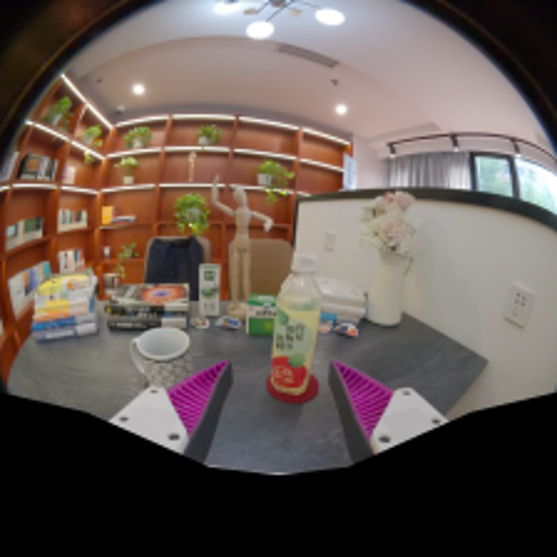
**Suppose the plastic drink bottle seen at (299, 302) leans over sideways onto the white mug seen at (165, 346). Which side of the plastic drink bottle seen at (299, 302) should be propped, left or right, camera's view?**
left

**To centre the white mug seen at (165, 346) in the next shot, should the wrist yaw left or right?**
left

